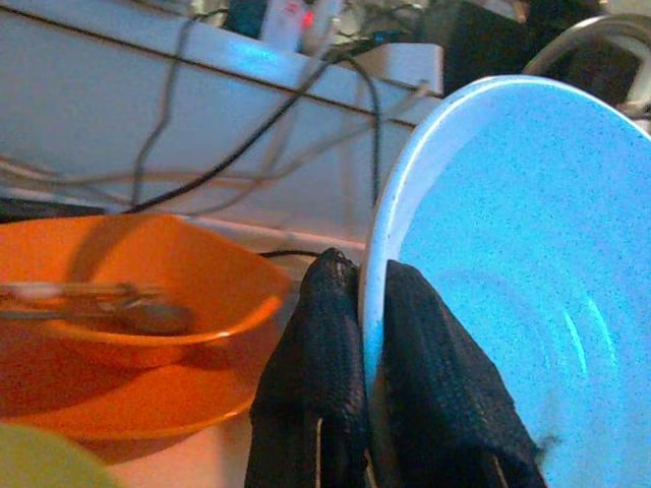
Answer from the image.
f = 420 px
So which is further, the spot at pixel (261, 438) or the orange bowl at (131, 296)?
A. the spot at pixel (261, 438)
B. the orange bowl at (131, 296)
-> B
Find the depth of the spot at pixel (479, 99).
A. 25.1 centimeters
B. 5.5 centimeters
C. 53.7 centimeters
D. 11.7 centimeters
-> D
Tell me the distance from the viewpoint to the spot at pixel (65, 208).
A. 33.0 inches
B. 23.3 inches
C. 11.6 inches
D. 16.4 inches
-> D
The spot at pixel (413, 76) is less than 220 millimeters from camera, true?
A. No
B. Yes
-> A
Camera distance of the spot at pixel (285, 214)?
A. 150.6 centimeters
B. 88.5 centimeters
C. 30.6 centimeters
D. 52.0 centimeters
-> D
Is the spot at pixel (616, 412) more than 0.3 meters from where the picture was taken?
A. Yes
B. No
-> B
